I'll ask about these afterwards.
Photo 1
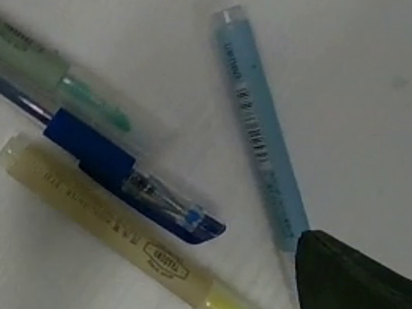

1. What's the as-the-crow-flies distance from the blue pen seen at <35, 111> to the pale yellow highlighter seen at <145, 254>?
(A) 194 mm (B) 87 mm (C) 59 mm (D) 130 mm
C
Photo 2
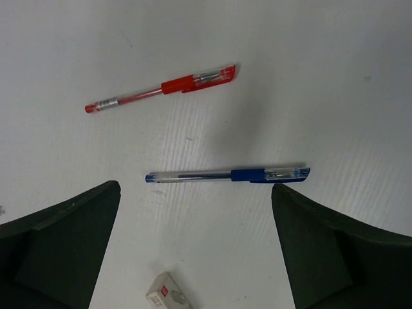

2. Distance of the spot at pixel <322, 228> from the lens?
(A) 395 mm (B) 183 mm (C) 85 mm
C
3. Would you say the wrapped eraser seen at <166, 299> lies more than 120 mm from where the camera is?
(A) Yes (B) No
A
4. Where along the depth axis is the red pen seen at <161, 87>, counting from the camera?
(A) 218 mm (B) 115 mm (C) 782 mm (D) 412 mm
A
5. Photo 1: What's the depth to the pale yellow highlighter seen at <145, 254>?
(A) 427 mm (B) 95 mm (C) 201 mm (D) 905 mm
C
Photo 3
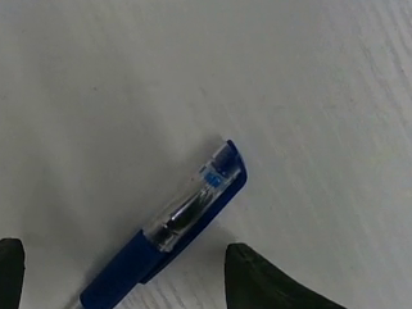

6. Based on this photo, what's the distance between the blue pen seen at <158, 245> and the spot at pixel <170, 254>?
6 mm.
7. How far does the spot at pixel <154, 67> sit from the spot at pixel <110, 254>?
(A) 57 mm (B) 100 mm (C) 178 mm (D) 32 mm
A
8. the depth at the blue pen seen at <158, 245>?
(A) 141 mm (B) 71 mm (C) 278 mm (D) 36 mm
A
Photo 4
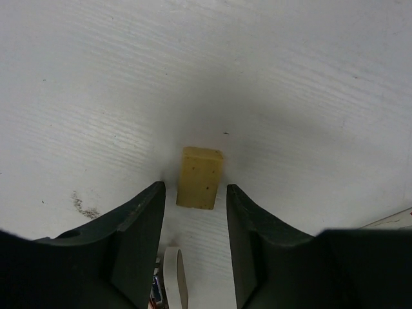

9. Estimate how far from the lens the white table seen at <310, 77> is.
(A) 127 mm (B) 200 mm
A
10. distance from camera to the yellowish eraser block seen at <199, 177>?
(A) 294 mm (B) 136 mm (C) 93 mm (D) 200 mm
B
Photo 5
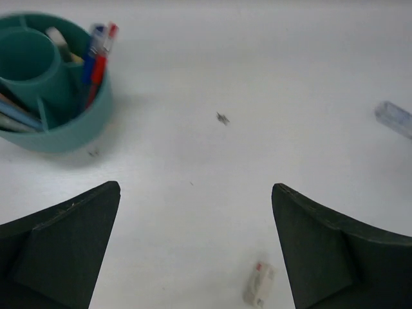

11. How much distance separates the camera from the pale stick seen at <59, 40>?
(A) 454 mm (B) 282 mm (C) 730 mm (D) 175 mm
B
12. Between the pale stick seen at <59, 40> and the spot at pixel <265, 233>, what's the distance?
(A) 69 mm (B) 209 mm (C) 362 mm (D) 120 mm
C
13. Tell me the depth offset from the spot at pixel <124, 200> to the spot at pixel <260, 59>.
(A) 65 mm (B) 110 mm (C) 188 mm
B
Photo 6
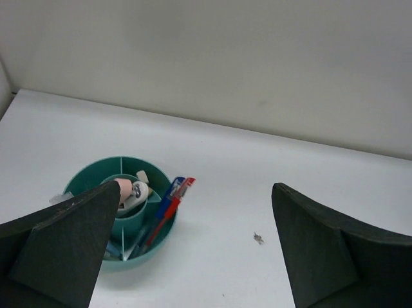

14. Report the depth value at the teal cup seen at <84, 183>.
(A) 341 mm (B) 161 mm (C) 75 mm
A
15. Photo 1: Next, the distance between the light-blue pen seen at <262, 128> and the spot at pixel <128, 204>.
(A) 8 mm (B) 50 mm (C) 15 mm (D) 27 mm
B
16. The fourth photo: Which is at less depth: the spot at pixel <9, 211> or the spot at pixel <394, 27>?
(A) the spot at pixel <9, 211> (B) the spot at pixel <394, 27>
B
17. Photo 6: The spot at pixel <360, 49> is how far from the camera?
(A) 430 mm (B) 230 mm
A
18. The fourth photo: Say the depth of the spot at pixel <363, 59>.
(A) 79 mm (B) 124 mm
B
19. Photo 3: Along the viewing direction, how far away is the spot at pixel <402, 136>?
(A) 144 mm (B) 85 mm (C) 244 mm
A
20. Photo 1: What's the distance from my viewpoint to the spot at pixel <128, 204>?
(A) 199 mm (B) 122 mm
A
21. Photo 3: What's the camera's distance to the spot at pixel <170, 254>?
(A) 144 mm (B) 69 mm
A
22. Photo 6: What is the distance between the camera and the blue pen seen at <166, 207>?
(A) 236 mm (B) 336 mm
B
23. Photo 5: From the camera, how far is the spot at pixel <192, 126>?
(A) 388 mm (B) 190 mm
A
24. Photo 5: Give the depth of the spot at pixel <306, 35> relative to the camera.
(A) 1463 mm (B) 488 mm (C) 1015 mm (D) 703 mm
B
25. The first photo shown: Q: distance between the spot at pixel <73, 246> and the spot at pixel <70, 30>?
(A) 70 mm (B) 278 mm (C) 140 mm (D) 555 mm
A
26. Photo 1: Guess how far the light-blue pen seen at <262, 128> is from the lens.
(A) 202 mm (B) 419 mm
A
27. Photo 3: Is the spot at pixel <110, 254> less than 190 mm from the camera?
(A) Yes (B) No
A
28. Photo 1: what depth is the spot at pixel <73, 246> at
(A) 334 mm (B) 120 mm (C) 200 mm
C
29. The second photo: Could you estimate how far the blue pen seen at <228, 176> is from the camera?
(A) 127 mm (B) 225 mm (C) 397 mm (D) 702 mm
B
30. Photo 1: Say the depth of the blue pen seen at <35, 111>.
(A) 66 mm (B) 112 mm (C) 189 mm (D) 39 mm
C
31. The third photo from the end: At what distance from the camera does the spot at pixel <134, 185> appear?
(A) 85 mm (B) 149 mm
B
